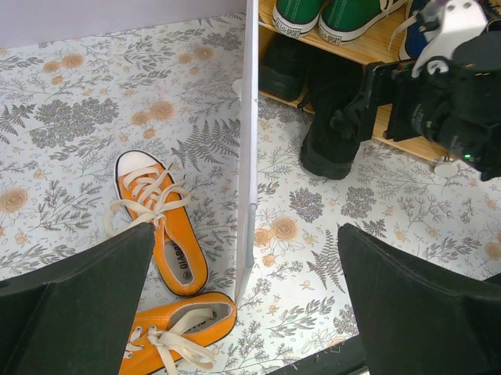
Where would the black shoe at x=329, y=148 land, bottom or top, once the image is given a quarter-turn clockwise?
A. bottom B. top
A.
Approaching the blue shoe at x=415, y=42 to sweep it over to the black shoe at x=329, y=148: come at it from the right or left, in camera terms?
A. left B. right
B.
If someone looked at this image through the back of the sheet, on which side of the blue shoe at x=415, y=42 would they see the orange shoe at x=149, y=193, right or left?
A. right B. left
A.
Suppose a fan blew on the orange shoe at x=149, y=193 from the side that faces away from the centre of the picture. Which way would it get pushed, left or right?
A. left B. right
B.
